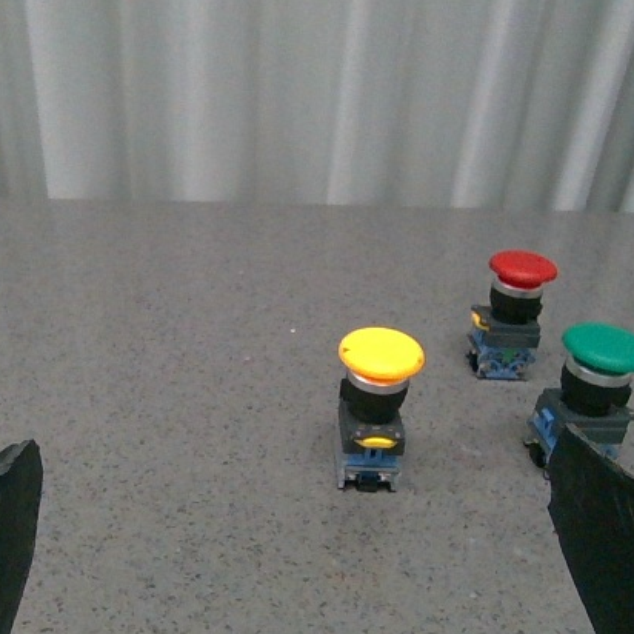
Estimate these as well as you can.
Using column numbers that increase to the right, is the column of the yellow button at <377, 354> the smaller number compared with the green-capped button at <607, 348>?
yes
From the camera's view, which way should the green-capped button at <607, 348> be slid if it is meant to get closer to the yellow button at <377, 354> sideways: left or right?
left
